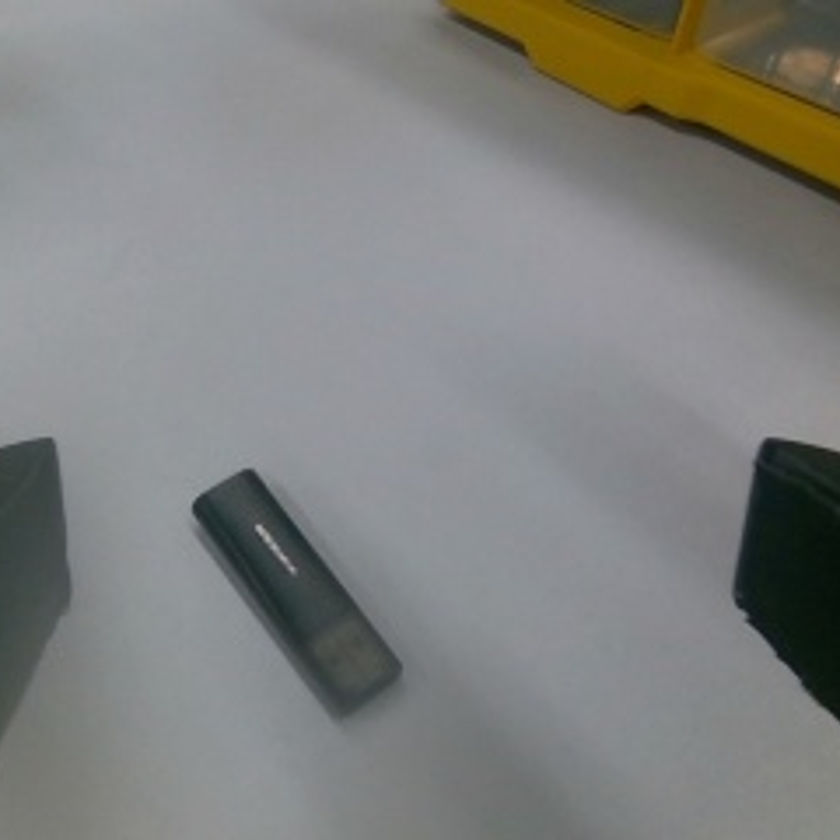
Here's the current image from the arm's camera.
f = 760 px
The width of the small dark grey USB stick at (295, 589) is 2 cm.
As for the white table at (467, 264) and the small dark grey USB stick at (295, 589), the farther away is the white table.
